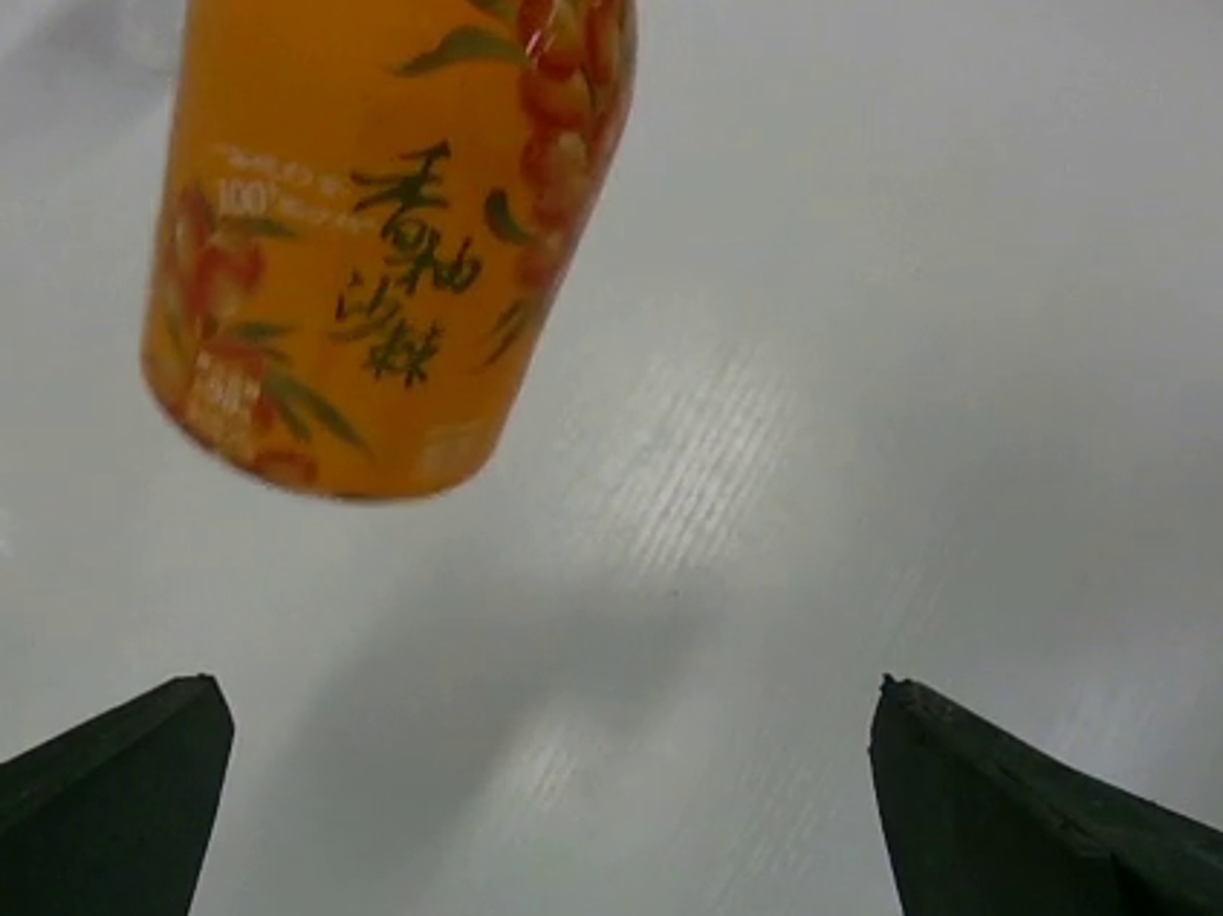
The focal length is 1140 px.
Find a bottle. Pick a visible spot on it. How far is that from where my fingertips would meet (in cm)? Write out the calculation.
Where the fingertips would meet: pixel (537, 708), depth ≈ 14.9 cm
Bottle: pixel (409, 67), depth ≈ 13.4 cm
Ahead = object depth - fingertip depth = 13.4 - 14.9 = -1.5 cm
Right of the fingertips ≈ -1.5 cm
Down from the fingertips ≈ -7.8 cm
Straight-line distance = √(ahead² + right² + down²) = √((-1.5)² + (-1.5)² + (-7.8)²) = 8.1 cm
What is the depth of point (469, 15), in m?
0.133
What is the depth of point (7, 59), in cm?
50.9
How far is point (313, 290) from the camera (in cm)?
15.0
